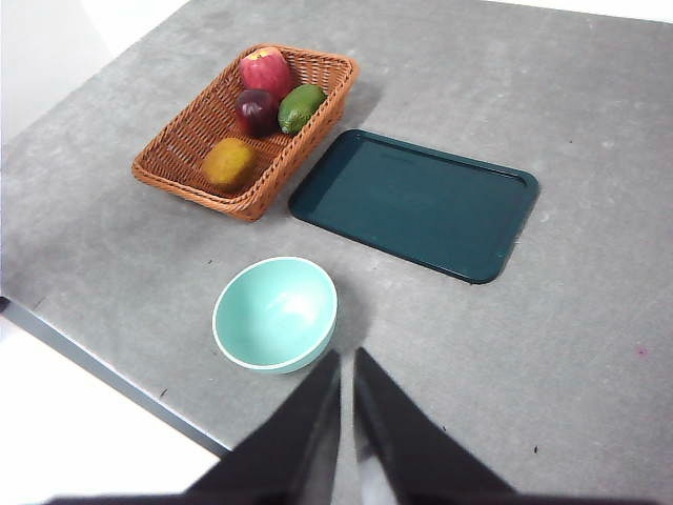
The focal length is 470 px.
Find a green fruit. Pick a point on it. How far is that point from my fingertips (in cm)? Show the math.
Where the fingertips would meet: at (348, 365), depth ≈ 12.3 cm
Green fruit: at (300, 106), depth ≈ 61.2 cm
Ahead = object depth − fingertip depth = 61.2 − 12.3 = 48.9 cm
Right of the fingertips ≈ -5.9 cm
Down from the fingertips ≈ -21.6 cm
Straight-line distance = √(ahead² + right² + down²) = √(48.9² + (-5.9)² + (-21.6)²) = 53.8 cm
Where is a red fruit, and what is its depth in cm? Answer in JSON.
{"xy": [268, 69], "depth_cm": 64.5}
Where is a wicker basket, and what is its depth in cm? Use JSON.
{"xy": [179, 168], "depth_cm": 63.8}
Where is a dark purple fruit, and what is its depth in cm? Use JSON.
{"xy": [256, 109], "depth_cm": 62.0}
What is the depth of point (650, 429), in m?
0.38
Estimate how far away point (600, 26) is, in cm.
70.5
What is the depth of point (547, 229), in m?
0.51
